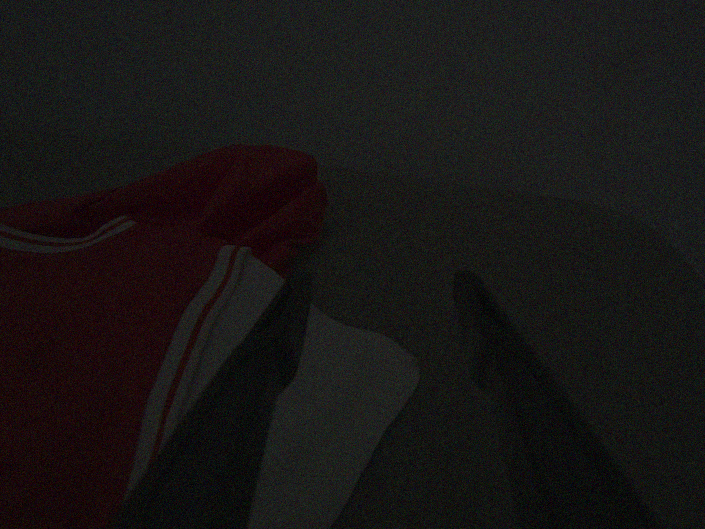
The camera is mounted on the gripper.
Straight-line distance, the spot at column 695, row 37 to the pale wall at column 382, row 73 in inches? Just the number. 16.4
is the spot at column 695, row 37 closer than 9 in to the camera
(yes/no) no
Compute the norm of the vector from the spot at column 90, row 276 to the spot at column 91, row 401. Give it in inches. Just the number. 3.4
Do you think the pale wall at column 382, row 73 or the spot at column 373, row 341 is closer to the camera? spot at column 373, row 341
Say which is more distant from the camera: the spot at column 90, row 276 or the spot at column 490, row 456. spot at column 90, row 276
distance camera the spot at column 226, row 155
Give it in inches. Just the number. 10.7
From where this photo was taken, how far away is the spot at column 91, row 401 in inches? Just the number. 6.3
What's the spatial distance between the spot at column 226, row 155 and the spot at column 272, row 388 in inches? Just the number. 9.1
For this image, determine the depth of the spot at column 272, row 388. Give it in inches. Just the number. 3.2
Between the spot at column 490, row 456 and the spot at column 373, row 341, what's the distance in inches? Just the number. 3.3
